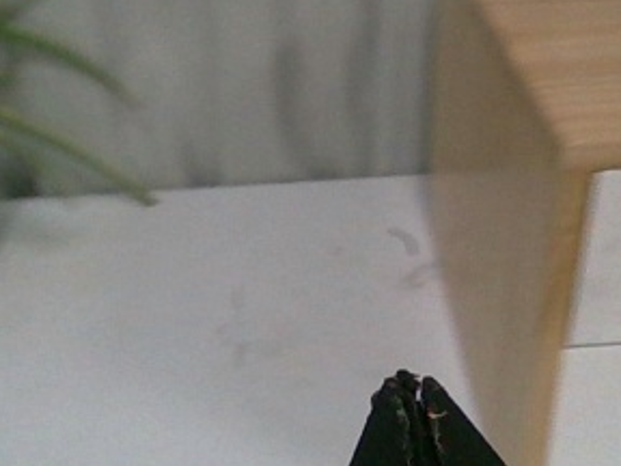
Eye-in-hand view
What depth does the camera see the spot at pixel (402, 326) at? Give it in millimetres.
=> About 518 mm from the camera.
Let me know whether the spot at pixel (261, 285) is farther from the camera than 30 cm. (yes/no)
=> Yes
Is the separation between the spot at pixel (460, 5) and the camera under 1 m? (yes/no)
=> Yes
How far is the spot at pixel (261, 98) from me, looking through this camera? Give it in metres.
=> 0.603 m, roughly.
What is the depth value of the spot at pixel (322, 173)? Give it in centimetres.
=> Somewhere near 64.8 cm.
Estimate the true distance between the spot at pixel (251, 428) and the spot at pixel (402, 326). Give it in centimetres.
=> Approximately 11.5 cm.
